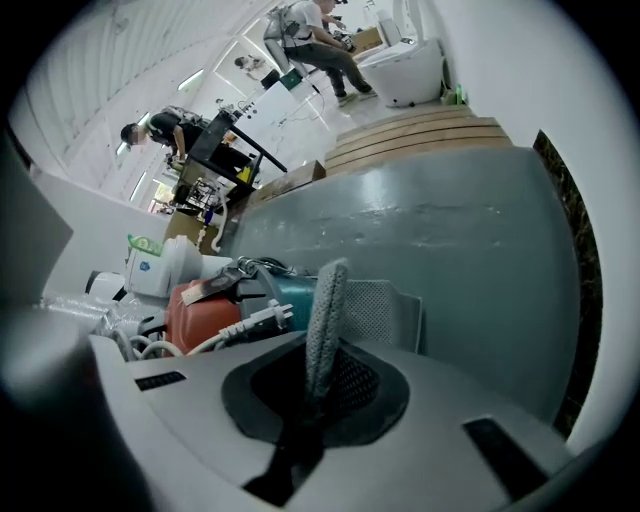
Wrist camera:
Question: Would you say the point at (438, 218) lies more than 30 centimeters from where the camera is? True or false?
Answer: True

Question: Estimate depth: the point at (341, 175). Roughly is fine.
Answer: Approximately 61 centimeters

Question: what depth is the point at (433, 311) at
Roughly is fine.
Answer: Approximately 31 centimeters

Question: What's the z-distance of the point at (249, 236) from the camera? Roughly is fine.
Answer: Approximately 91 centimeters

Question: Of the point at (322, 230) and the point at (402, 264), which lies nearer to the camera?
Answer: The point at (402, 264)

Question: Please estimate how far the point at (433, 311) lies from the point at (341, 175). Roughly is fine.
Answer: Approximately 61 centimeters

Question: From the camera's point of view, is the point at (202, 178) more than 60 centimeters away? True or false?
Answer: True

